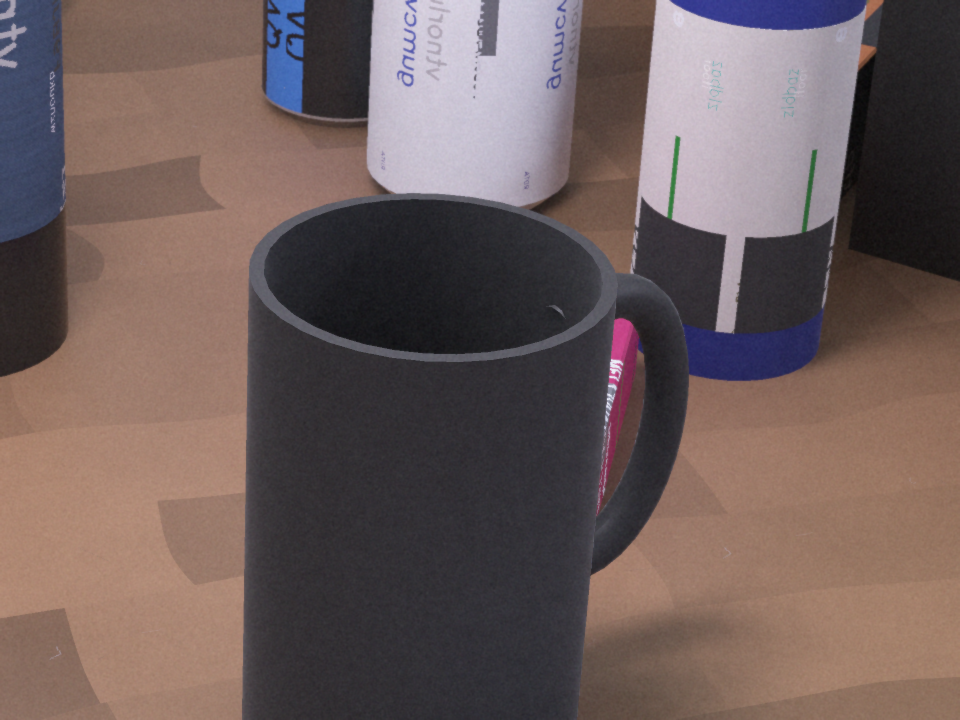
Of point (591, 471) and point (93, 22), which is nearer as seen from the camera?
point (591, 471)

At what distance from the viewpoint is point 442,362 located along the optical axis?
1.563ft

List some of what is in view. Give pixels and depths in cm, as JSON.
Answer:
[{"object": "mug", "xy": [437, 459], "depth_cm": 48.7}]

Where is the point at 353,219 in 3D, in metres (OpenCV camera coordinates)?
(-0.027, -0.029, 0.535)

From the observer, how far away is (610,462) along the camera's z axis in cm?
65.6

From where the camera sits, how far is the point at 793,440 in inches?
26.69

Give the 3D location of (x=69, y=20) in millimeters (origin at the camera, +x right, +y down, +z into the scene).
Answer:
(-146, -121, 908)

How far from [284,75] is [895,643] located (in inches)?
12.88

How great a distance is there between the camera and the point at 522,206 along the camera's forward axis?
783 mm

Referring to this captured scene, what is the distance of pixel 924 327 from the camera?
73.9cm

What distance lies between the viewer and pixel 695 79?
2.191 feet

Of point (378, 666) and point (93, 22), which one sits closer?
point (378, 666)

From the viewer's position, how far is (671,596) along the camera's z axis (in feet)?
2.001

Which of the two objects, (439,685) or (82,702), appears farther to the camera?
(82,702)

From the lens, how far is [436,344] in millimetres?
555

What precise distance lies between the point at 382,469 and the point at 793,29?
221 mm

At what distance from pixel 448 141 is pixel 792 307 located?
0.419 feet

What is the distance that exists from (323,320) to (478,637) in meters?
0.079
